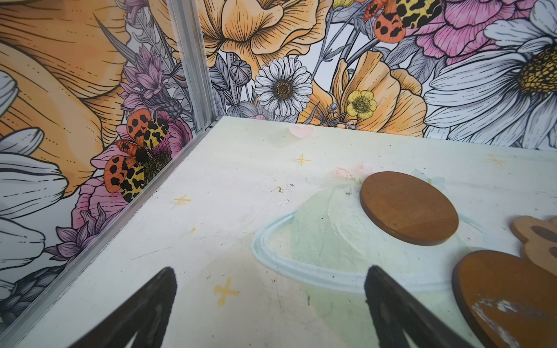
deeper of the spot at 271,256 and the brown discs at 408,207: The brown discs at 408,207.
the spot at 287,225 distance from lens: 9 inches.
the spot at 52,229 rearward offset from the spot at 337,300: 2 inches.
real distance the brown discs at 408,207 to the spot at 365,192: 2 inches.
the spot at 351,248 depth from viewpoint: 8 inches.
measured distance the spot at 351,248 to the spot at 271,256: 3 inches.
